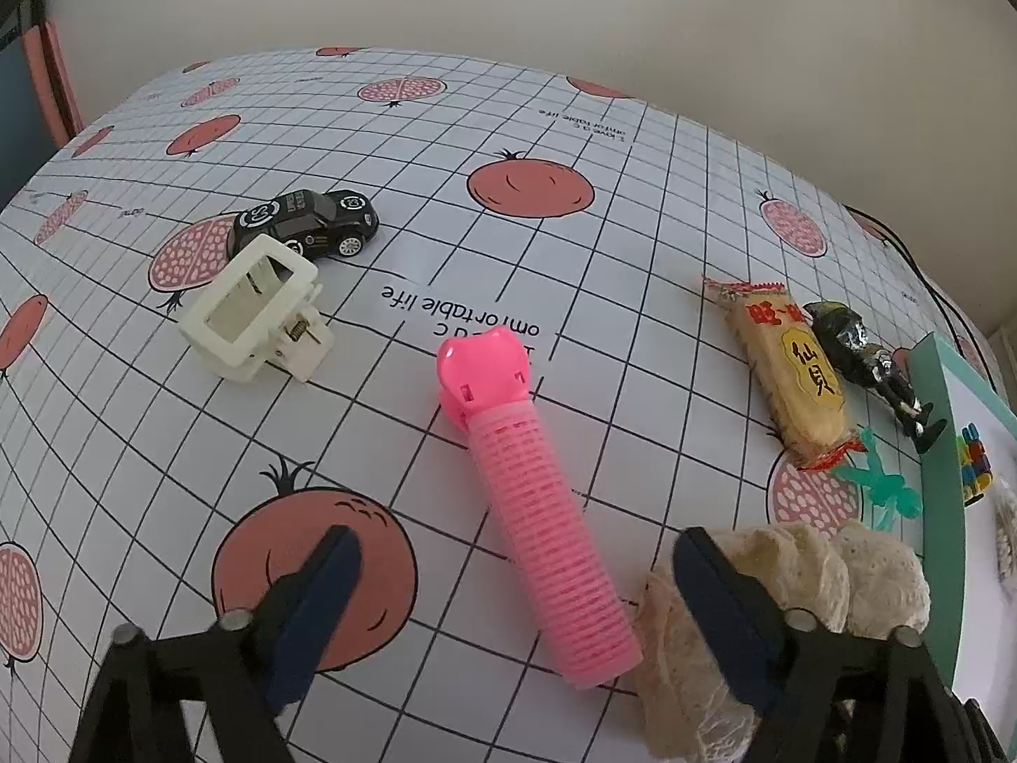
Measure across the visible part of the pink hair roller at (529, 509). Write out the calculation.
Physical size ≈ 2.2 cm
Edges: (498, 522), (573, 493)
Apparent size = √((573 - 498)² + (522 - 493)²) = 80 px
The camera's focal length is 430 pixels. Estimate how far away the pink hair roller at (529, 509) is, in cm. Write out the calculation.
Depth = focal length × physical size / apparent size = 430 × 2.2 / 80 = 11.8 cm
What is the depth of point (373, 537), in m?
0.128
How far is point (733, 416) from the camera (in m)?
0.166
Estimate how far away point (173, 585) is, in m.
0.108
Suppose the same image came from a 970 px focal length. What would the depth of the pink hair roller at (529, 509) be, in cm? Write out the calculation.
Depth = focal length × physical size / apparent size = 970 × 2.2 / 80 = 26.7 cm
